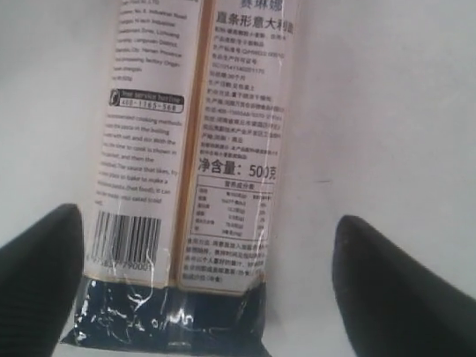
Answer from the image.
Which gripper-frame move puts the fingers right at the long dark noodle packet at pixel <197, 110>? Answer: Left: 0.5 cm / up: 1.0 cm / forward: 8.6 cm
